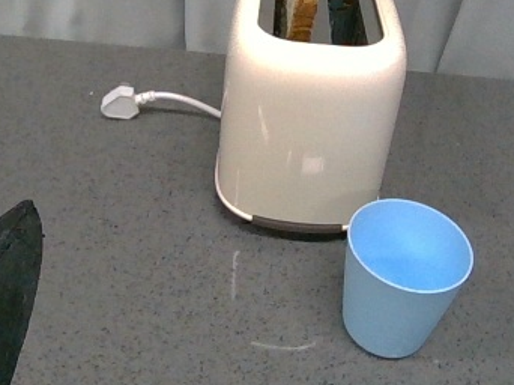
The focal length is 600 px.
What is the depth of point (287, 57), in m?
0.40
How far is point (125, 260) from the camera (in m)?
0.46
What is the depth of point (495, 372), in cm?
39.9
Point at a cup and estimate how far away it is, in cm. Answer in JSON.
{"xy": [408, 254], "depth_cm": 41.9}
